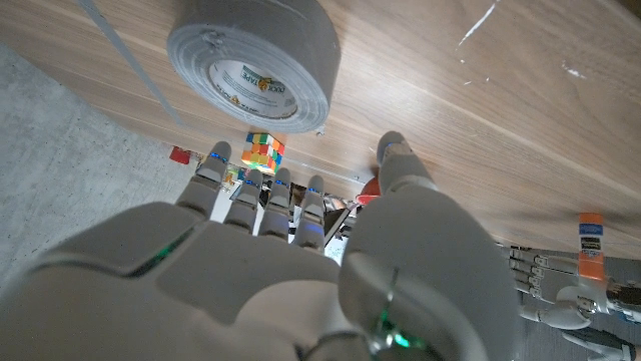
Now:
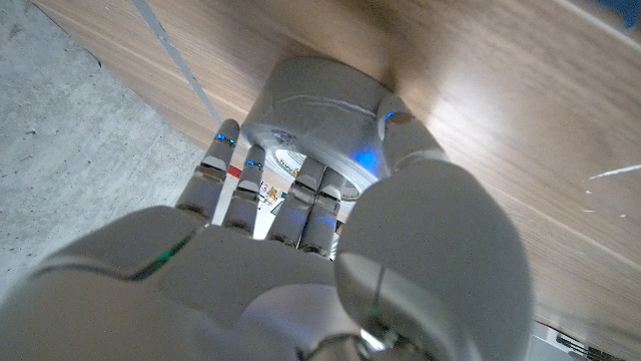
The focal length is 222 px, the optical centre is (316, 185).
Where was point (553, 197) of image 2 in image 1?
[443, 76]
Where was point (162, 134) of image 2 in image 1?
[80, 116]
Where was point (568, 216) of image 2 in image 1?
[457, 94]
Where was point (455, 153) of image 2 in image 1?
[367, 49]
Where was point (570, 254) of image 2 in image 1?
[469, 140]
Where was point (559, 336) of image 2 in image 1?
hidden
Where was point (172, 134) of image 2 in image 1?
[94, 117]
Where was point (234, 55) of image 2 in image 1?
out of view
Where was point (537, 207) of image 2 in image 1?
[436, 92]
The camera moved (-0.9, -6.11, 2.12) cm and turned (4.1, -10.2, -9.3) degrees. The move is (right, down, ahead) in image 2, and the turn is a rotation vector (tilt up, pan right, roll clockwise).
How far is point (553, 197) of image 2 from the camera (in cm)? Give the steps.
Match in image 1: (443, 76)
Lens distortion: small, but non-square pixels can throw off triangulation
Depth by eye ≈ 15.6 cm
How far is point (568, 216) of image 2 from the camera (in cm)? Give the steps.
Match in image 1: (457, 94)
Lens distortion: small, but non-square pixels can throw off triangulation
Depth by eye ≈ 16.7 cm
